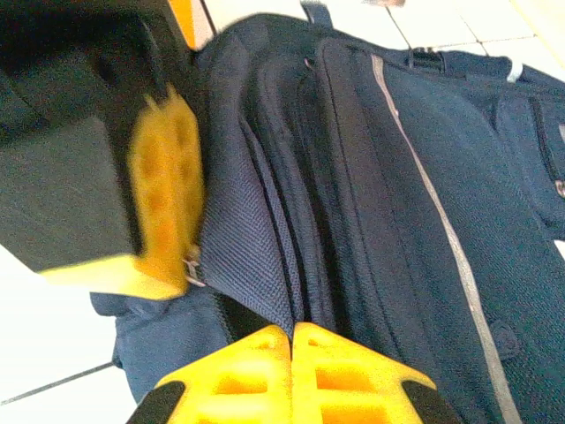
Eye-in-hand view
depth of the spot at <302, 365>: 68 millimeters
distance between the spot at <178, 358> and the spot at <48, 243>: 67 millimeters
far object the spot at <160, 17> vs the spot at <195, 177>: the spot at <195, 177>
